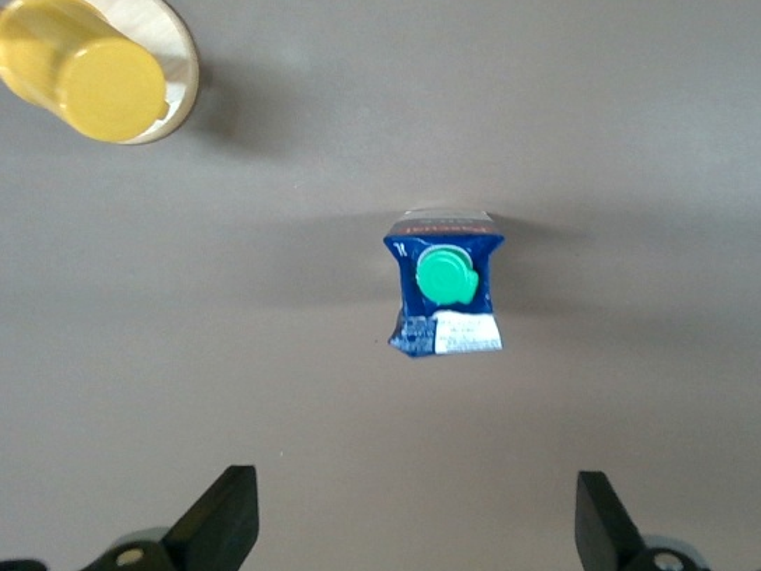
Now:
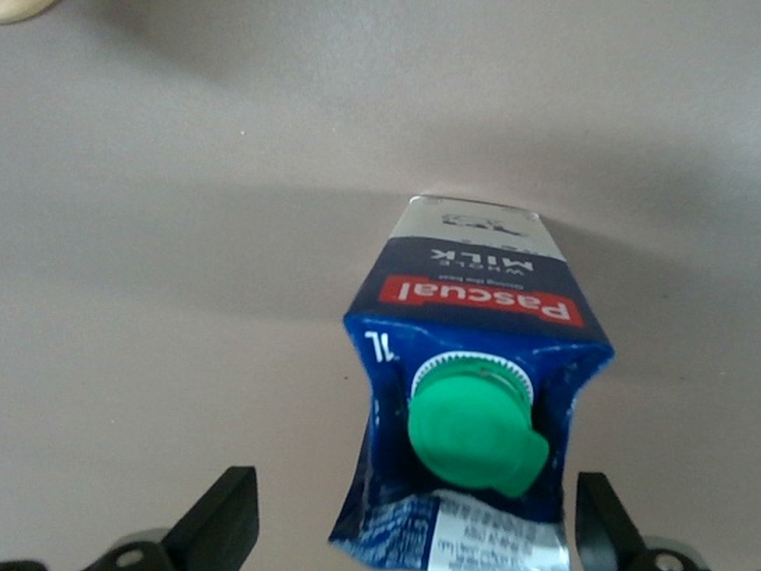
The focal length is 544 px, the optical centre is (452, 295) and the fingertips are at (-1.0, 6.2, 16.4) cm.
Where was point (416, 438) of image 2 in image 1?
[422, 285]
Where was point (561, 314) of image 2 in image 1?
[482, 230]
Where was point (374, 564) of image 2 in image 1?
[411, 354]
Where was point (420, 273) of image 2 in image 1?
[415, 225]
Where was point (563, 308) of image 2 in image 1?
[483, 229]
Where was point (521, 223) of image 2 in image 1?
[471, 212]
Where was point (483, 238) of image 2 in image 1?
[447, 216]
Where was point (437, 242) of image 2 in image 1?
[422, 219]
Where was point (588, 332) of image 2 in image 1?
[493, 233]
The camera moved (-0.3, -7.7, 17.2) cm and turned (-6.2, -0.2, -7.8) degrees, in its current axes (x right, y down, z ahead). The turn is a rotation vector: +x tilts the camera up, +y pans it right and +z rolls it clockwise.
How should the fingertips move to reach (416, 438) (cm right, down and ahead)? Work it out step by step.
Same point in image 1: (422, 285)
Lens distortion: small
Corrected for the turn = (422, 285) rotated by (6.2, 0.2, 7.8) degrees = (429, 222)
Parallax in y = 222 - 438 = -216 px
Pixels from centre = 222 - 295 = -73 px
Depth = (focal length · move down - pixels from centre · move ahead) / parallax = (544 · (-7.7) - (-73) · 17.2) / (-216) = (-4188.8 - (-1255.6)) / (-216) = -2933.2 / (-216) = 13.6 cm
Right of the camera = (x - centre x) · depth / focal length = (416 - 452) · 13.6 / 544 = -0.9 cm
Down from the camera = (y - centre y) · depth / focal length = (438 - 295) · 13.6 / 544 = 3.6 cm
From the fingertips = (right, down, depth) - fingertips = (-0.9, 3.6, 13.6) - (-1.0, 6.2, 16.4) = (0.1, -2.6, -2.8) cm
Between the fingers? no
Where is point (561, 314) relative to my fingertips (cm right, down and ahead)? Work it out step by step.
Same point in image 1: (482, 230)
Lens distortion: small
Corrected for the turn = (482, 230) rotated by (6.2, 0.2, 7.8) degrees = (497, 174)
Parallax in y = 174 - 314 = -140 px
Pixels from centre = 174 - 295 = -121 px
Depth = (focal length · move down - pixels from centre · move ahead) / parallax = (544 · (-7.7) - (-121) · 17.2) / (-140) = (-4188.8 - (-2081.2)) / (-140) = -2107.6 / (-140) = 15.1 cm
Right of the camera = (x - centre x) · depth / focal length = (561 - 452) · 15.1 / 544 = 3.0 cm
Down from the camera = (y - centre y) · depth / focal length = (314 - 295) · 15.1 / 544 = 0.5 cm
From the fingertips = (right, down, depth) - fingertips = (3.0, 0.5, 15.1) - (-1.0, 6.2, 16.4) = (4.0, -5.7, -1.3) cm
Between the fingers? no
